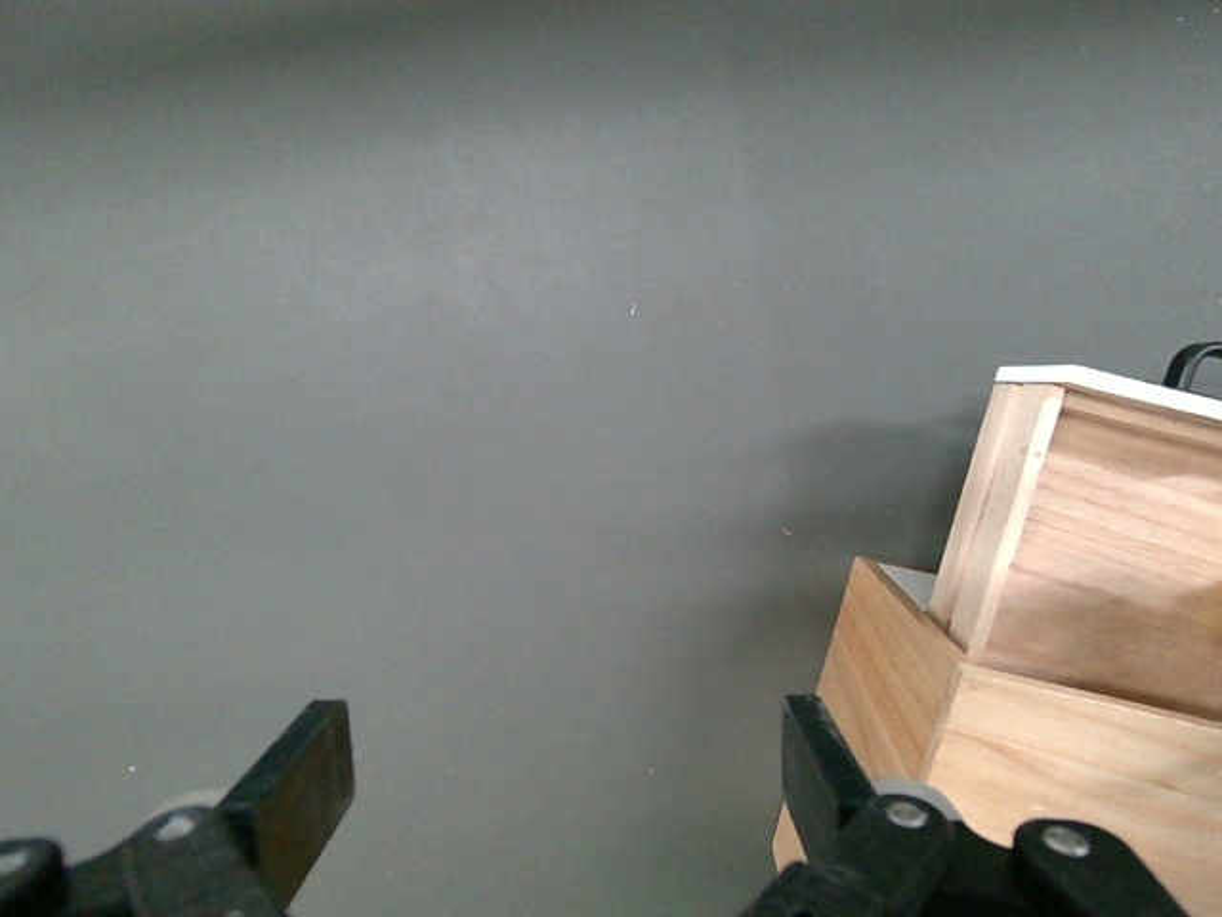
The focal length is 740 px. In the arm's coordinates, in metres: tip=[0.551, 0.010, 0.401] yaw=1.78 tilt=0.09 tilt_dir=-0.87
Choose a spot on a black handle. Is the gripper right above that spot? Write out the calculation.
Black handle: pixel (1194, 354)
Where the gripper would land: (644, 479)
Offset right in the image ≈ 0.300 m
Offset up in the image ≈ 0.088 m
Image right, in the arm's axes = (cos(yaw), sin(yaw)) = (cos(1.78), sin(1.78)) = (-0.208, 0.978)
Image up, in the arm's axes = (-sin(yaw), cos(yaw)) = (-0.978, -0.208)
Move = offset right * image right + offset up * image up = 0.300 * (-0.208, 0.978) + 0.088 * (-0.978, -0.208) = (-0.148, 0.275) m
New position = tip + move = (0.551, 0.010) + (-0.148, 0.275) = (0.403, 0.285) m
Distance to move = sqrt((-0.148)^2 + 0.275^2) = 0.312 m
Lined up (within 0.02 m)? 0.312 >= 0.02, so no
